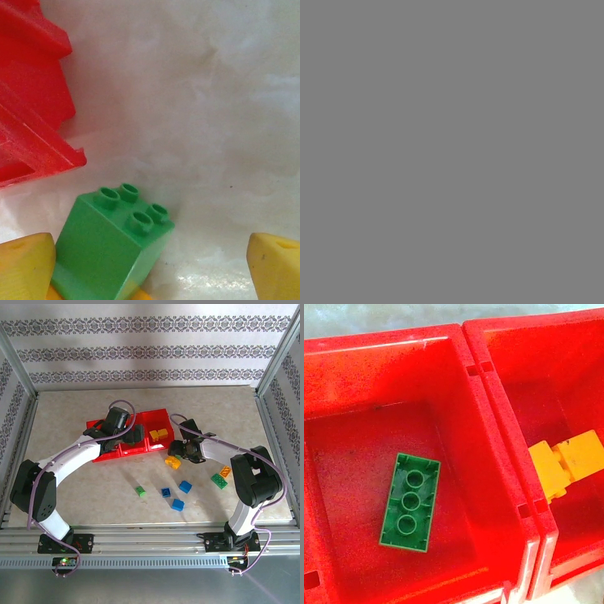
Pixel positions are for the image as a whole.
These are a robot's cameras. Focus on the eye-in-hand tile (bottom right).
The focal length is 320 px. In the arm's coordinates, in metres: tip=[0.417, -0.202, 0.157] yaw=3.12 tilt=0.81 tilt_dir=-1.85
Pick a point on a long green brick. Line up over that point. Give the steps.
Long green brick: at (409, 501)
Where the gripper would land: (392, 580)
Offset right in the picture ~ 0.007 m
Offset up in the picture ~ 0.052 m
Picture right, in the arm's axes = (cos(yaw), sin(yaw)) = (cos(3.12), sin(3.12)) = (-1.000, 0.022)
Picture up, in the arm's axes = (-sin(yaw), cos(yaw)) = (-0.022, -1.000)
Move = offset right * picture right + offset up * picture up = 0.007 * (-1.000, 0.022) + 0.052 * (-0.022, -1.000) = (-0.008, -0.052) m
New position = tip + move = (0.417, -0.202) + (-0.008, -0.052) = (0.409, -0.254) m
Length of the move = sqrt((-0.008)**2 + (-0.052)**2) = 0.053 m
Lined up already (within 0.02 m)? 0.053 >= 0.02, so no
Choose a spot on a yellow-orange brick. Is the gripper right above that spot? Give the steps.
Yellow-orange brick: at (567, 463)
Where the gripper would land: (392, 580)
Offset right in the picture ~ 0.123 m
Offset up in the picture ~ 0.084 m
Picture right, in the arm's axes = (cos(yaw), sin(yaw)) = (cos(3.12), sin(3.12)) = (-1.000, 0.022)
Picture up, in the arm's axes = (-sin(yaw), cos(yaw)) = (-0.022, -1.000)
Move = offset right * picture right + offset up * picture up = 0.123 * (-1.000, 0.022) + 0.084 * (-0.022, -1.000) = (-0.125, -0.081) m
New position = tip + move = (0.417, -0.202) + (-0.125, -0.081) = (0.292, -0.283) m
Length of the move = sqrt((-0.125)**2 + (-0.081)**2) = 0.149 m
Lined up (within 0.02 m)? 0.149 >= 0.02, so no
